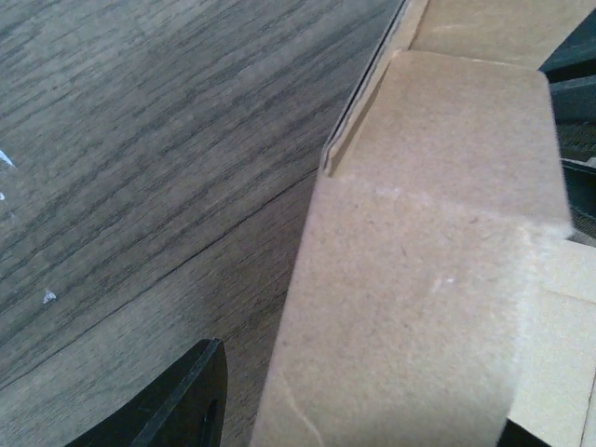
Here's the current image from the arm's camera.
Of the point at x=326, y=16 and the point at x=406, y=107, which lies nearer to the camera?
The point at x=406, y=107.
Does the point at x=18, y=118 sit beyond the 0.3 metres mark from the camera?
No.
Could you work out the distance between the point at x=326, y=16 and the point at x=406, y=107?
0.145 metres.
